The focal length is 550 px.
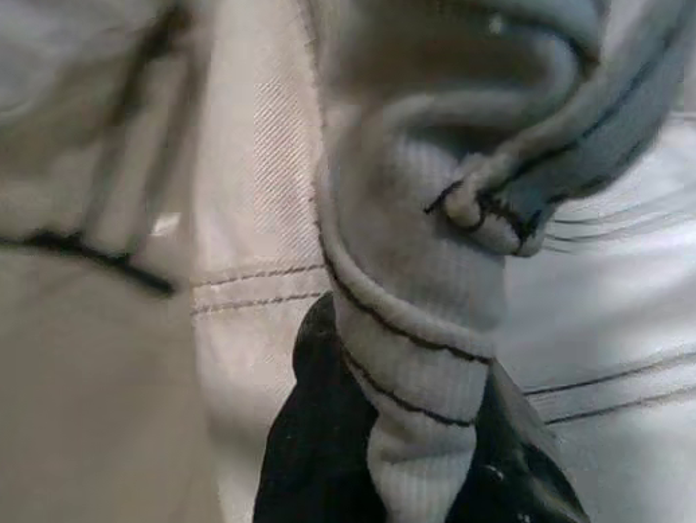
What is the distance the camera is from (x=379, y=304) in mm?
58

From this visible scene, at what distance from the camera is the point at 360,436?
0.195 ft

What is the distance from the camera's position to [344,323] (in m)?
0.06

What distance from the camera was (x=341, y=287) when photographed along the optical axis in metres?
0.06

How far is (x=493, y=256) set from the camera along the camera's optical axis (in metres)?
0.06

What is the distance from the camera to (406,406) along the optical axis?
0.06 metres

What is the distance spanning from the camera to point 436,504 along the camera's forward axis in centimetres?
5.6

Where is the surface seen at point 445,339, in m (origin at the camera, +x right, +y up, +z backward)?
(0.010, -0.008, -0.057)

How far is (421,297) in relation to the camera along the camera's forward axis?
0.190 feet

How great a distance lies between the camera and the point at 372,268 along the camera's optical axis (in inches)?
2.34
